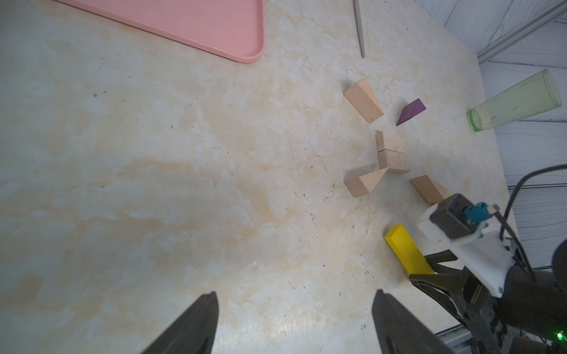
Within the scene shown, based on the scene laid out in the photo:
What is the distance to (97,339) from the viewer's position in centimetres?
14.2

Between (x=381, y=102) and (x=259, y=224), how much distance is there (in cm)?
30.4

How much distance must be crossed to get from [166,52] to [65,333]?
9.13 inches

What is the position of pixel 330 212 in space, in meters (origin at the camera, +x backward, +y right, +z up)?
(-0.256, 0.057, -0.036)

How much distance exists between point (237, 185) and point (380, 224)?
0.21 metres

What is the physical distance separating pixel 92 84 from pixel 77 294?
0.512 ft

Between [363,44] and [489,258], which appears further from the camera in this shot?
[363,44]

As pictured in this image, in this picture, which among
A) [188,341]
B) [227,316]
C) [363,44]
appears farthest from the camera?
[363,44]

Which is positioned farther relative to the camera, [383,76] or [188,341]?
[383,76]

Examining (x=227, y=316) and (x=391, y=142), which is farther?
(x=391, y=142)

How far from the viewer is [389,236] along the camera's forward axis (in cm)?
28.6

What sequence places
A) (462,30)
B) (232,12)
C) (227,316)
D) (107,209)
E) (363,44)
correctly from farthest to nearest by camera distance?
1. (462,30)
2. (363,44)
3. (232,12)
4. (227,316)
5. (107,209)

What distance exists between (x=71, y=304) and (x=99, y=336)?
2.8 centimetres

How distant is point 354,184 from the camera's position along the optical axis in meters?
0.26

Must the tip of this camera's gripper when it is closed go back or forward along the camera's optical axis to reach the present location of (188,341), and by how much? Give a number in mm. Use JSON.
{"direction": "back", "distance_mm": 28}

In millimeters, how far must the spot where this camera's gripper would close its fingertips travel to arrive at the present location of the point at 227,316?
120

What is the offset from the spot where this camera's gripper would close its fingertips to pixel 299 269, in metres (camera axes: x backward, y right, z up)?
(-0.127, 0.014, -0.041)

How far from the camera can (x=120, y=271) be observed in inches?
6.07

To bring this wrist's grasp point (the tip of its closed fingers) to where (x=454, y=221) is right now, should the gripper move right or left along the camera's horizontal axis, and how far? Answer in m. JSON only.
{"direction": "right", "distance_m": 0.160}

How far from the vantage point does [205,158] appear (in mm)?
199

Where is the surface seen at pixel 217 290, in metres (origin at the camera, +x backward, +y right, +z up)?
(-0.182, -0.064, -0.093)

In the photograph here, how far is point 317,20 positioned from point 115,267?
0.39 m

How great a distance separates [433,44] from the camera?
51.4 centimetres

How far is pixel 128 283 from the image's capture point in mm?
155

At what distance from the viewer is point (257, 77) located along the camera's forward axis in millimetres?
245

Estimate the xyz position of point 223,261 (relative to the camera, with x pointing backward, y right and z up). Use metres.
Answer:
(-0.189, -0.060, -0.070)

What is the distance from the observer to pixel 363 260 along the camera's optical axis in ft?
0.87
